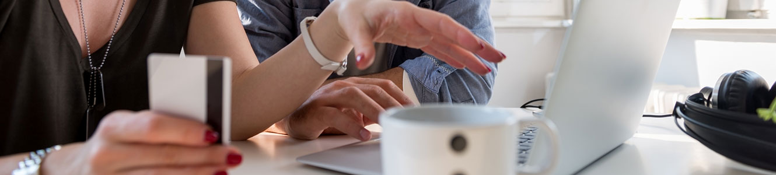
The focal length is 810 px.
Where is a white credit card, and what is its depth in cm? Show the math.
Pixel: (192, 88)
Edge pixels: (148, 64), (230, 109)
Apparent span = √((230 - 148)² + (109 - 64)²) = 94 px
Actual span ≈ 6.4 cm
Depth = focal length × actual span / apparent span = 810 × 6.4 / 94 = 55.1 cm
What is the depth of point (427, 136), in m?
0.502
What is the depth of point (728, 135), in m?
0.706
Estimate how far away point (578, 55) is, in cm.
62.4
